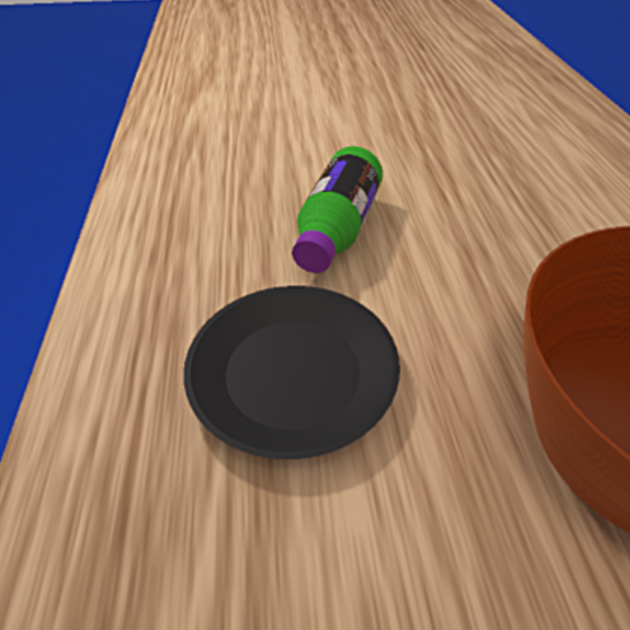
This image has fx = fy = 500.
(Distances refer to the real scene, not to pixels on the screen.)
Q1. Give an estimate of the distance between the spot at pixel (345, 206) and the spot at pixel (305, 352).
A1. 118 millimeters

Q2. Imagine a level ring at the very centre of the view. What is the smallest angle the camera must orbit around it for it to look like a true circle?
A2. 43 degrees

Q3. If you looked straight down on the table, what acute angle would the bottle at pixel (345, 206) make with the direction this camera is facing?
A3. 19 degrees

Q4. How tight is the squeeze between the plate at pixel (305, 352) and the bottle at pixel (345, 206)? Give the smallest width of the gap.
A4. 19 millimeters

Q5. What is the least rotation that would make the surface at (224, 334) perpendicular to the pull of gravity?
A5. 29 degrees

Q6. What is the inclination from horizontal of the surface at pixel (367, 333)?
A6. 30 degrees

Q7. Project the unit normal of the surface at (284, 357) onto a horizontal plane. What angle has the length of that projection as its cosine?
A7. 90 degrees

